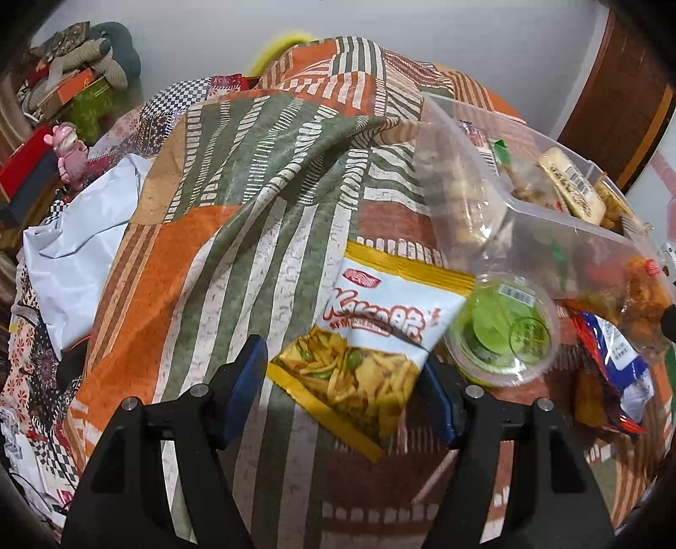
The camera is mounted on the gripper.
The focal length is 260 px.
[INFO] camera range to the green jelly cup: 9.2 cm
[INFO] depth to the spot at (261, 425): 9.6 cm
